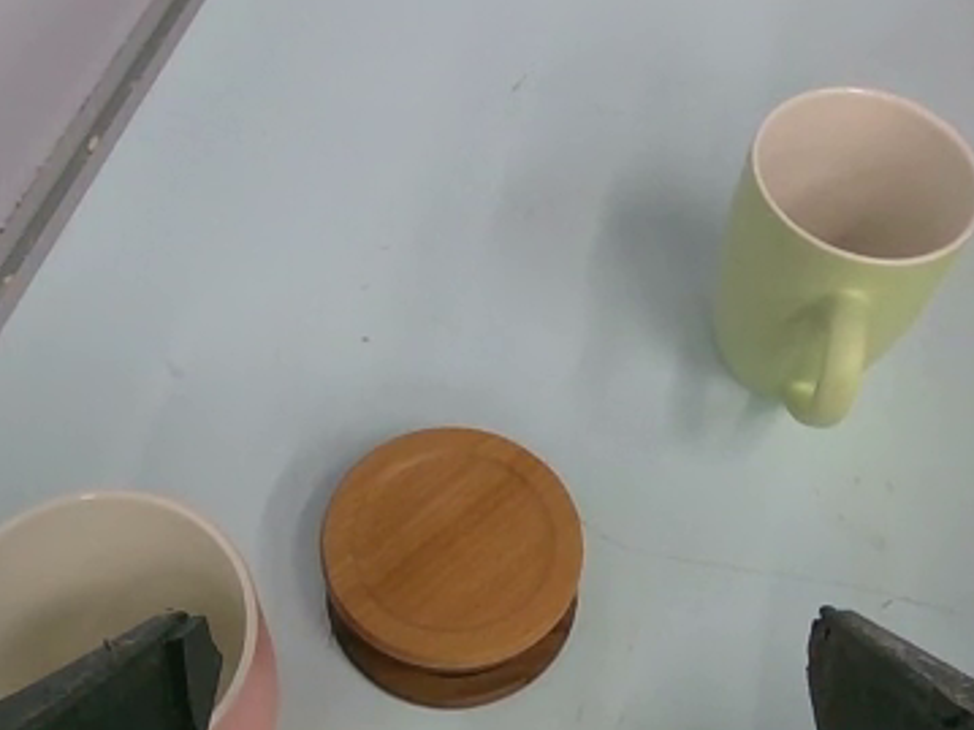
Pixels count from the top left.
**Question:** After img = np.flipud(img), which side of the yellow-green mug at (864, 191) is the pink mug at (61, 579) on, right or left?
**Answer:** left

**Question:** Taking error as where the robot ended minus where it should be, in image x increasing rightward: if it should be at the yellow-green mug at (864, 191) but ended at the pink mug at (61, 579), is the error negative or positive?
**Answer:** negative

